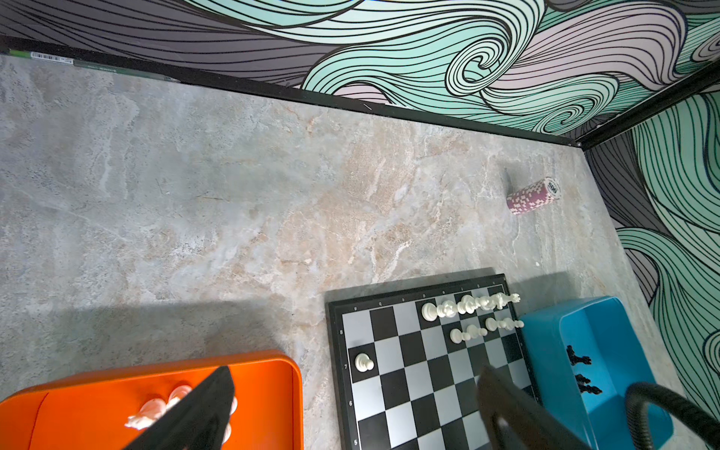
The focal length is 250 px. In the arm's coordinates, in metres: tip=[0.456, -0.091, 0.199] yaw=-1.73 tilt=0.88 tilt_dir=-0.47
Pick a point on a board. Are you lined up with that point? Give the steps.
Board: at (408, 404)
Spot straight below the gripper: (287, 350)
Gap right in the image ≈ 0.131 m
Gap up in the image ≈ -0.053 m
Image right, in the arm's axes = (cos(yaw), sin(yaw)) = (cos(-1.73), sin(-1.73)) = (-0.159, -0.987)
Image up, in the arm's axes = (-sin(yaw), cos(yaw)) = (0.987, -0.159)
Move = gap right * image right + gap up * image up = 0.131 * (-0.159, -0.987) + (-0.053) * (0.987, -0.159) = (-0.073, -0.121) m
Target = tip + move = (0.456, -0.091) + (-0.073, -0.121) = (0.383, -0.212) m
Distance to move = sqrt((-0.073)^2 + (-0.121)^2) = 0.141 m
Lined up (within 0.02 m)? 0.141 >= 0.02, so no
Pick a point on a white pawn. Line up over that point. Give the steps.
White pawn: at (363, 363)
Spot straight below the gripper: (287, 350)
Gap right in the image ≈ 0.073 m
Gap up in the image ≈ -0.012 m
Image right, in the arm's axes = (cos(yaw), sin(yaw)) = (cos(-1.73), sin(-1.73)) = (-0.159, -0.987)
Image up, in the arm's axes = (-sin(yaw), cos(yaw)) = (0.987, -0.159)
Move = gap right * image right + gap up * image up = 0.073 * (-0.159, -0.987) + (-0.012) * (0.987, -0.159) = (-0.023, -0.070) m
Target = tip + move = (0.456, -0.091) + (-0.023, -0.070) = (0.433, -0.161) m
Distance to move = sqrt((-0.023)^2 + (-0.070)^2) = 0.074 m
Lined up already (within 0.02 m)? 0.074 >= 0.02, so no
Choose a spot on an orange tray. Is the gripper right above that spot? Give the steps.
Orange tray: at (71, 413)
Spot straight below the gripper: (287, 350)
Gap right in the image ≈ -0.159 m
Gap up in the image ≈ -0.038 m
Image right, in the arm's axes = (cos(yaw), sin(yaw)) = (cos(-1.73), sin(-1.73)) = (-0.159, -0.987)
Image up, in the arm's axes = (-sin(yaw), cos(yaw)) = (0.987, -0.159)
Move = gap right * image right + gap up * image up = -0.159 * (-0.159, -0.987) + (-0.038) * (0.987, -0.159) = (-0.012, 0.163) m
Target = tip + move = (0.456, -0.091) + (-0.012, 0.163) = (0.444, 0.072) m
Distance to move = sqrt((-0.012)^2 + 0.163^2) = 0.163 m
Lined up (within 0.02 m)? 0.163 >= 0.02, so no
